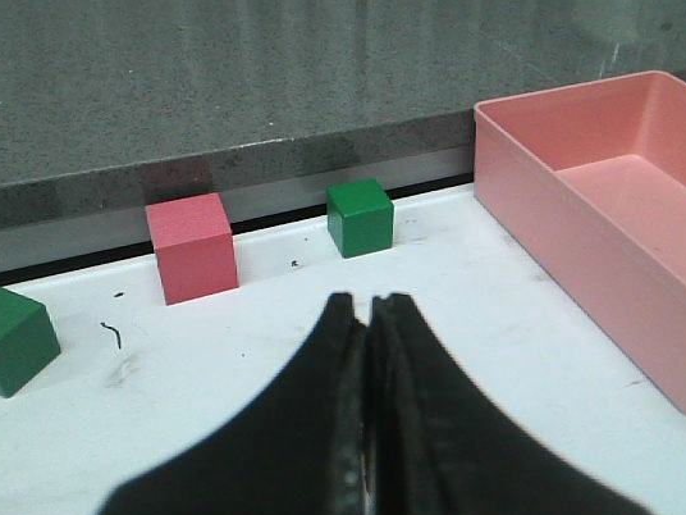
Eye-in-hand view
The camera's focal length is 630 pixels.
The pink cube at x=190, y=227 stays put; if you carried the pink bin at x=641, y=188 there, would you move it right or left across the image?
A: right
B: left
Answer: B: left
Does the pink cube at x=190, y=227 span less than 0.09 m in width?
A: Yes
B: No
Answer: A: Yes
